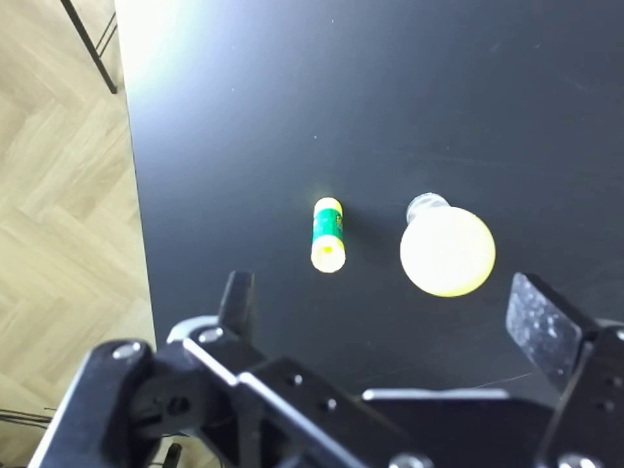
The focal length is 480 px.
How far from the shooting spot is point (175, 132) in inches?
20.09

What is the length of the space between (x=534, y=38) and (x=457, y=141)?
11.6 cm

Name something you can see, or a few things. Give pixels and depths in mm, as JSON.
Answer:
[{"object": "paper glue", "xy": [328, 231], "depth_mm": 459}]

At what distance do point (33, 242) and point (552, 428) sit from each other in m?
1.623

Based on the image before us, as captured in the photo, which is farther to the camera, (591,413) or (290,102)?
(290,102)

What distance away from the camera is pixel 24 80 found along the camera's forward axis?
4.003 ft

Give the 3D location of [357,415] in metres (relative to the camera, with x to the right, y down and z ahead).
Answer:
(0.008, 0.031, 0.081)

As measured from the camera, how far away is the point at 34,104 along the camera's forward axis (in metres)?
1.248

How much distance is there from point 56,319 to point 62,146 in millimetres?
611

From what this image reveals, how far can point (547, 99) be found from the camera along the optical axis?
487 mm

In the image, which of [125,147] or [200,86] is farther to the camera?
[125,147]

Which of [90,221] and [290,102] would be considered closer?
[290,102]

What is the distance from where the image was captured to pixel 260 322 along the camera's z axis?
24.42 inches

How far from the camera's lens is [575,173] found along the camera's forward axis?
0.519 meters

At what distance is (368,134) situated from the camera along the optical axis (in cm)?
50.6

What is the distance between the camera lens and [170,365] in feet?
0.362

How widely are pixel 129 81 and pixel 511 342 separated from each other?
551mm

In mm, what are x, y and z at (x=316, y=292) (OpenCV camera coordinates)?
(6, 73, 596)
